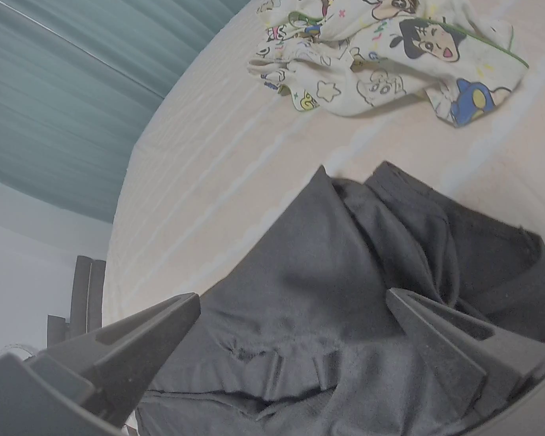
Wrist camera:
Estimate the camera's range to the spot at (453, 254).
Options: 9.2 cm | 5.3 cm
9.2 cm

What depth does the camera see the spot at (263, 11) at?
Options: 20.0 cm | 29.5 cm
20.0 cm

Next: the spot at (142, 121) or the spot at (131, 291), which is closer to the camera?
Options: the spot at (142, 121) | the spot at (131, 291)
the spot at (131, 291)

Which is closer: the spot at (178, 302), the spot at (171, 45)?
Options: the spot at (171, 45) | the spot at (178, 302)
the spot at (178, 302)

